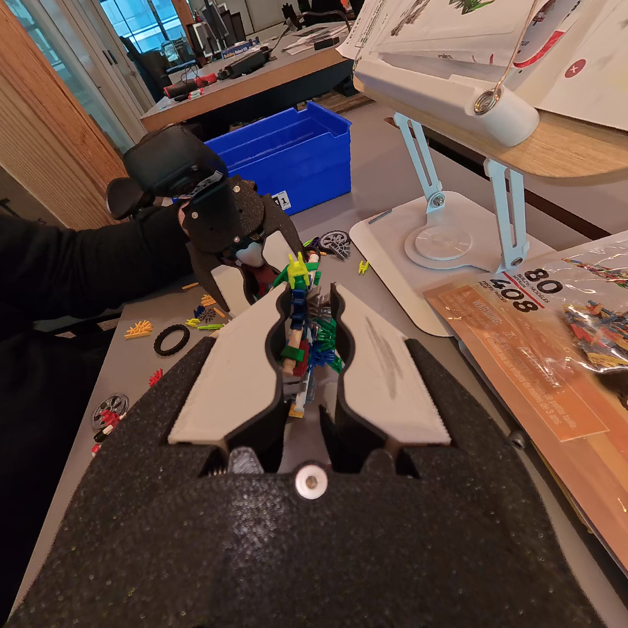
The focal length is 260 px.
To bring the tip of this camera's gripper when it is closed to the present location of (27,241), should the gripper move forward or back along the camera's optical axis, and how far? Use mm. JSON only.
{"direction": "forward", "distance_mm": 168}

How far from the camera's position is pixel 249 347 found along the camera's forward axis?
9.0 centimetres

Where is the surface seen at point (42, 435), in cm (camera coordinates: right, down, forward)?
(-26.9, 12.0, 26.1)

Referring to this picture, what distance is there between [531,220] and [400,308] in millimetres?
199

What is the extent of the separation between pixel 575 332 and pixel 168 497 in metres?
0.291

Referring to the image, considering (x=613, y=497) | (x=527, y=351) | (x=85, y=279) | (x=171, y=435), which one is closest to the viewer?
(x=171, y=435)

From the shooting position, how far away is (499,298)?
0.807ft

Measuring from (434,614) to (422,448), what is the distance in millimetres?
28

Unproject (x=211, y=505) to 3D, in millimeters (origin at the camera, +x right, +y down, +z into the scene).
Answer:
(-19, 35, 48)

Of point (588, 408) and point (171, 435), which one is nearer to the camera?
point (171, 435)

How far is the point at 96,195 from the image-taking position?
26.61 inches

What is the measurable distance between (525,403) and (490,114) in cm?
17.7

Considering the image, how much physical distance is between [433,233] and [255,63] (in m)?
0.796

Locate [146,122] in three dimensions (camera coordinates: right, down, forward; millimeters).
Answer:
(-428, -490, 673)

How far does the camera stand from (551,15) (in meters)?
0.126

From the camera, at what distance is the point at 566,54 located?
0.390 ft

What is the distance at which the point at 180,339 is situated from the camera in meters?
0.334

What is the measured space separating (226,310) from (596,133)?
243 mm

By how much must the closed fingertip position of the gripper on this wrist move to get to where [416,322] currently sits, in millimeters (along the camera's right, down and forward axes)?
(101, 23, 110)

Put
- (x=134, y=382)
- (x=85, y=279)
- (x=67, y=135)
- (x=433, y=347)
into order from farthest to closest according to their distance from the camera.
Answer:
(x=67, y=135)
(x=85, y=279)
(x=134, y=382)
(x=433, y=347)

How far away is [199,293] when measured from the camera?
38.3 cm

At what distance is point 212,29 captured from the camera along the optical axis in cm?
284.6

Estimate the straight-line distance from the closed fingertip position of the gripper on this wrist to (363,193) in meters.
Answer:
0.362

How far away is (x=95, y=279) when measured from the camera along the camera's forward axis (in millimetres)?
363

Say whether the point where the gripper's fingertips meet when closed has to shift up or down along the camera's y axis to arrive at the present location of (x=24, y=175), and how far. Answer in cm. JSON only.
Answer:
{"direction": "up", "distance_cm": 31.3}

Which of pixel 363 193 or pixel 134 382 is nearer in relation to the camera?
pixel 134 382

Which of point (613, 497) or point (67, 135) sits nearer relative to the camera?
point (613, 497)
